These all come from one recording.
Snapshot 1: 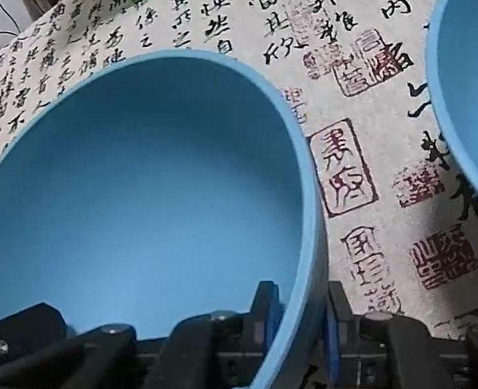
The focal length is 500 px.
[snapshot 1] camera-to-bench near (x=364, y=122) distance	0.219 meters.
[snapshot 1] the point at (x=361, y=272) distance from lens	0.188 meters.
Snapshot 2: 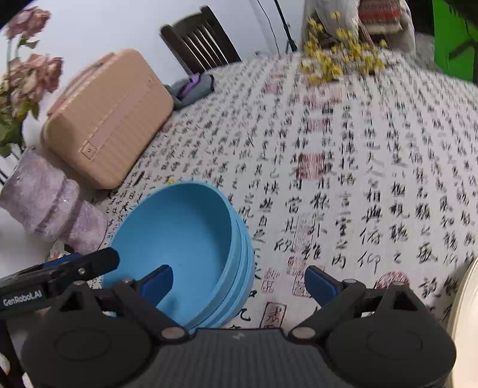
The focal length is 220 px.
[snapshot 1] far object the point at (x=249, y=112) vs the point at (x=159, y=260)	The point at (x=159, y=260).
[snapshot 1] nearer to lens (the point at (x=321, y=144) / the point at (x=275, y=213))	The point at (x=275, y=213).
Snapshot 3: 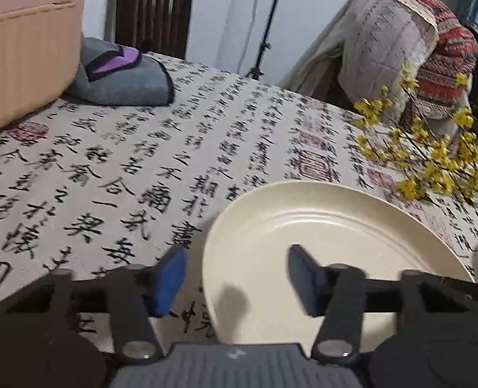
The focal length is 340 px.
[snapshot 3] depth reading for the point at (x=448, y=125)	0.979 meters.
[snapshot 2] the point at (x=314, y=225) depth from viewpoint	0.257 meters.
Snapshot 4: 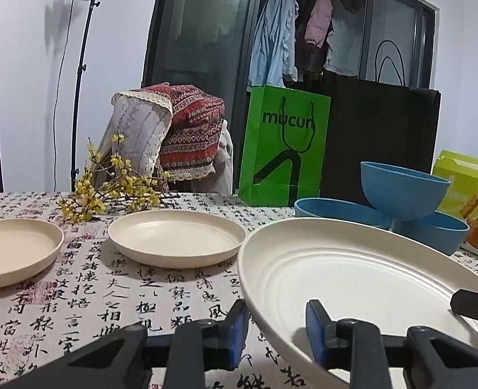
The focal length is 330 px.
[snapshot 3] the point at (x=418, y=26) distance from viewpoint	0.744 meters.
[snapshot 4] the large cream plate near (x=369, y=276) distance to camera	0.211 meters.
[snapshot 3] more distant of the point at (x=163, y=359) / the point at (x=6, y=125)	The point at (x=6, y=125).
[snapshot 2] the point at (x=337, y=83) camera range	0.383 meters.
